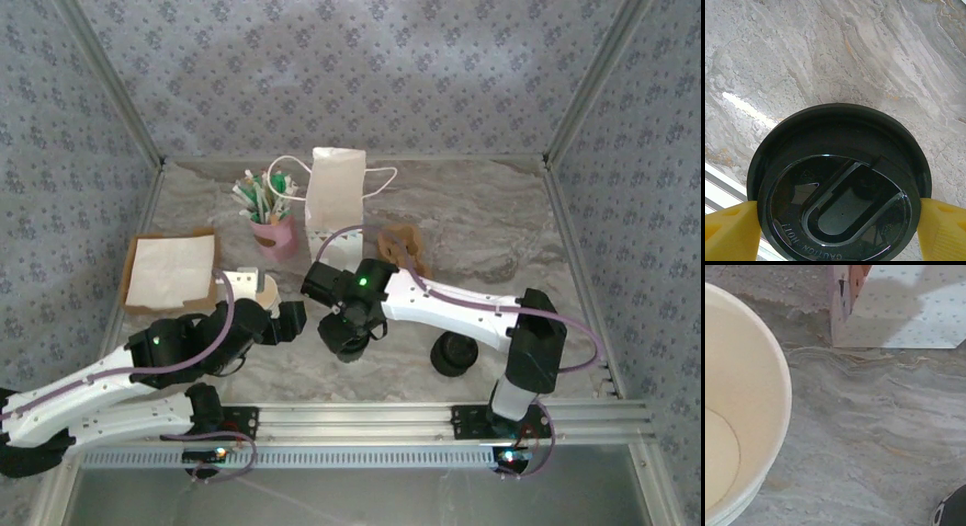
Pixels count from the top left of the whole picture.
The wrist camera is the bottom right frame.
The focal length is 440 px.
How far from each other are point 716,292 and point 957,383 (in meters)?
0.260

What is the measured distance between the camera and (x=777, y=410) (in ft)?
0.515

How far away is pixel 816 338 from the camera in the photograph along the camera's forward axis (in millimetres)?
356

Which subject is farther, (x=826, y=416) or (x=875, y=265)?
(x=826, y=416)

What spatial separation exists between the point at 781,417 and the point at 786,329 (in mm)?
213

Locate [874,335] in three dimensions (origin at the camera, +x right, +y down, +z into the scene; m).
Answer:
(0.031, -0.047, 0.340)

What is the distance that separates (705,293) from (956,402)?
25.6 centimetres

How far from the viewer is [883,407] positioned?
348 millimetres

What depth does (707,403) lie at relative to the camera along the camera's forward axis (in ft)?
0.793

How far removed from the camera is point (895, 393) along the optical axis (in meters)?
0.354

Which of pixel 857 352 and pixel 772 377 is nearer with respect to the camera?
pixel 772 377

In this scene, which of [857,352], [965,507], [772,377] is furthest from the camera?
[857,352]

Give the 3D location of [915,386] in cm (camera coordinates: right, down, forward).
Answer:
(6.7, -0.7, 36.0)

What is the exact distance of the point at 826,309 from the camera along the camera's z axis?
367mm

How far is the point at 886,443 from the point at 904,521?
5.8 centimetres

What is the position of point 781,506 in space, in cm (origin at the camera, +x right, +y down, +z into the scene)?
(-3.6, 7.5, 31.0)

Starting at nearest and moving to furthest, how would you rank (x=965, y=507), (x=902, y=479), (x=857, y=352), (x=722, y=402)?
(x=722, y=402) → (x=965, y=507) → (x=902, y=479) → (x=857, y=352)

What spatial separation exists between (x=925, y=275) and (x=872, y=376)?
110 mm

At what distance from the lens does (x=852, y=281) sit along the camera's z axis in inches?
11.60

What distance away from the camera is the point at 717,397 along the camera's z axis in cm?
23.2

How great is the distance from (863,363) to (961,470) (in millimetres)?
116

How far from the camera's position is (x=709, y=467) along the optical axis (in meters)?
0.238
